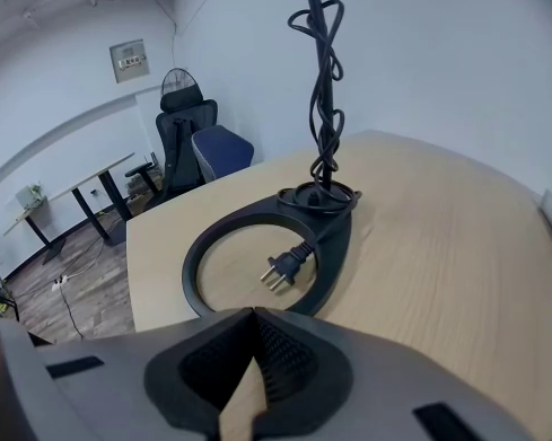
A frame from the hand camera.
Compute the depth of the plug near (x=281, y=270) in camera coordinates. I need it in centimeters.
13 centimetres

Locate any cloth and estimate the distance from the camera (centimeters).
not found

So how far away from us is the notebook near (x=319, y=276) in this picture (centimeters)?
notebook not visible

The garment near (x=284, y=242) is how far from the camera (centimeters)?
no garment visible

